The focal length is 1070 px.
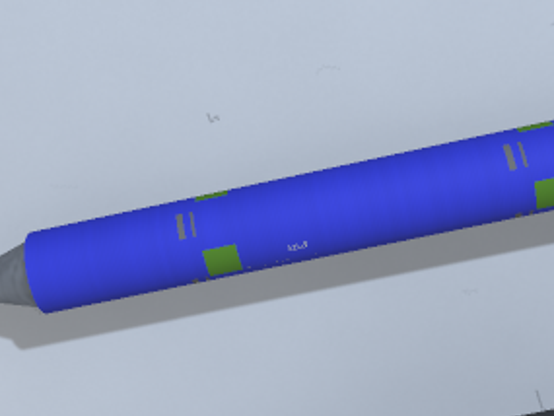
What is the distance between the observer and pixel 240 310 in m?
0.18

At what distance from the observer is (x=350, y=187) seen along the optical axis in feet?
0.53

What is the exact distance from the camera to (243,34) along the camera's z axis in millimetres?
165

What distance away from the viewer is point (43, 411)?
189 mm

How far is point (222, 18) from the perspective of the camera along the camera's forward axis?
164 millimetres

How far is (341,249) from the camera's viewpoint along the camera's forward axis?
165mm

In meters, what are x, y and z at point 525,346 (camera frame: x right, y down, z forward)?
(0.042, 0.024, 0.186)

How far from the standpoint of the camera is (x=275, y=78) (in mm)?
167

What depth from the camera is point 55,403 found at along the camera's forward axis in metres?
0.19
